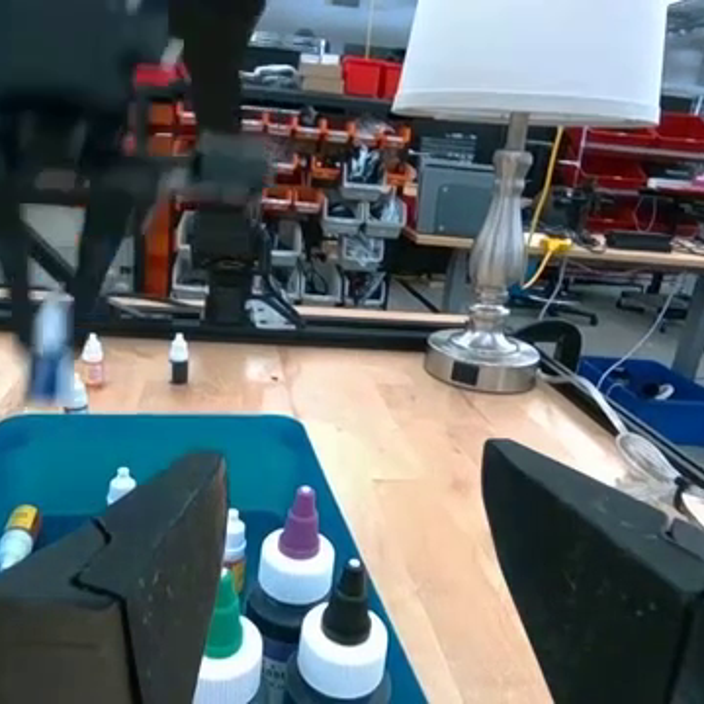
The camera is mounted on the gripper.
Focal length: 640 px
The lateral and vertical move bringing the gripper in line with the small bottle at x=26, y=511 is 167 millimeters to the left and 160 millimeters down.
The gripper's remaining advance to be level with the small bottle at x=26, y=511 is 217 millimeters.
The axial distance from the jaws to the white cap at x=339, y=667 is 48 millimeters.
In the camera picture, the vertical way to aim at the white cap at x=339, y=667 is down.
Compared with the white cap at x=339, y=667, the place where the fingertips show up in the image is higher.
